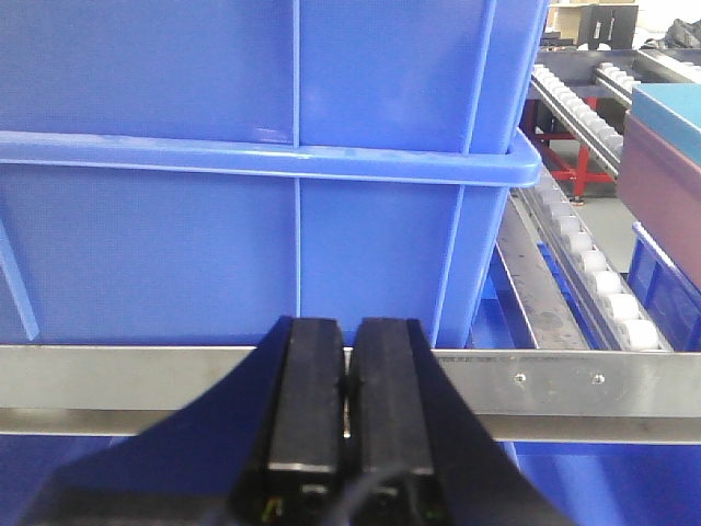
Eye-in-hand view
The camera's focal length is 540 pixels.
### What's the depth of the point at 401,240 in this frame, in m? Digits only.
0.363

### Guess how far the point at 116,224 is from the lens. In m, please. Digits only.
0.347

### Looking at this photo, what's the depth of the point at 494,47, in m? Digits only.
0.302

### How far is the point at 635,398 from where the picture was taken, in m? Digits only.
0.375

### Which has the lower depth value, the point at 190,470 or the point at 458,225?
point at 190,470

